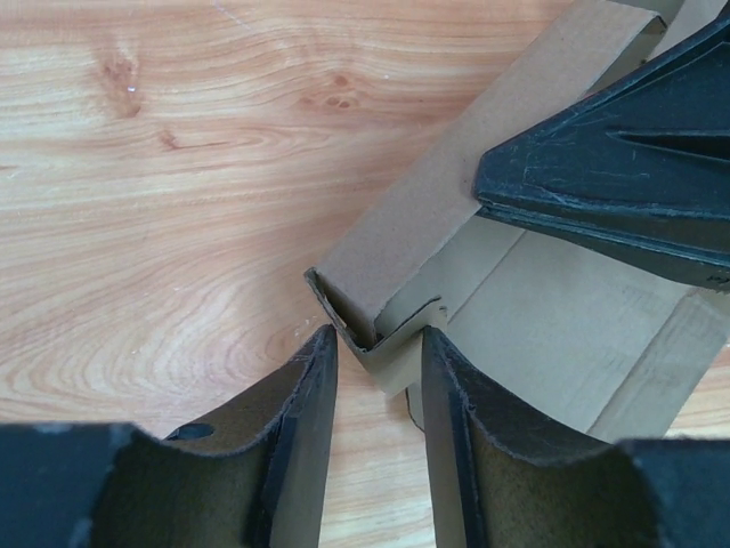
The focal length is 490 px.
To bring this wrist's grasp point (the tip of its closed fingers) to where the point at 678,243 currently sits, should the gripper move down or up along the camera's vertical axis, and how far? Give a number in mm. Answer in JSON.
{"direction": "up", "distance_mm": 26}

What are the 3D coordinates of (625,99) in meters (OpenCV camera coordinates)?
(0.067, -0.045, 0.124)

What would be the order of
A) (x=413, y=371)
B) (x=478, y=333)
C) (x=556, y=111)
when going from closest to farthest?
(x=556, y=111), (x=413, y=371), (x=478, y=333)

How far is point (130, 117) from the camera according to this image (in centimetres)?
20.5

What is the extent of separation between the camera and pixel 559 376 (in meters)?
0.214

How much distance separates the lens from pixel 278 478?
0.064m

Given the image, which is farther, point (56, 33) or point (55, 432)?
point (56, 33)

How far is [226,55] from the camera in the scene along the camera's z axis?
21.5cm

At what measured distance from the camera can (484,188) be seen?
0.407 feet

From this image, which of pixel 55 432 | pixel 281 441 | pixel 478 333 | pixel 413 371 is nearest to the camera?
pixel 55 432

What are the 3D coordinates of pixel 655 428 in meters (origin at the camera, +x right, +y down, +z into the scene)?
(0.132, 0.070, 0.216)

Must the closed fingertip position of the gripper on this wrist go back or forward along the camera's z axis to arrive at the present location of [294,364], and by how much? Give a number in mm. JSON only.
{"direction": "back", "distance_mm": 40}

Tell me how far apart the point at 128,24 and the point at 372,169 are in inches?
4.68

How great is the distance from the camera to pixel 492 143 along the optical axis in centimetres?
13.5

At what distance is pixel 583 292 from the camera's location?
0.220 m

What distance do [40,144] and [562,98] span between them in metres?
0.194

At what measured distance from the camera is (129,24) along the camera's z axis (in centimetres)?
21.0

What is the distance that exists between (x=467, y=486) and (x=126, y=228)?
17.6 cm

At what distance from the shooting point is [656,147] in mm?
120

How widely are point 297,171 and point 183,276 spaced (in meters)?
0.064

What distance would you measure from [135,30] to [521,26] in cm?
17.8

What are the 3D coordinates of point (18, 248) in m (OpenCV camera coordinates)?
(-0.132, -0.010, 0.192)

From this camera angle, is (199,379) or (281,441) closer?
(281,441)

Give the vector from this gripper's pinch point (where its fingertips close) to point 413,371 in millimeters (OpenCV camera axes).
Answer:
(14, 18, 38)

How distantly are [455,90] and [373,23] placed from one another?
1.93 inches

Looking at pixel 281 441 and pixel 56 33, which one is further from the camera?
pixel 56 33

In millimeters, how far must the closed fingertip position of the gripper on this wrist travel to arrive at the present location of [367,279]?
27
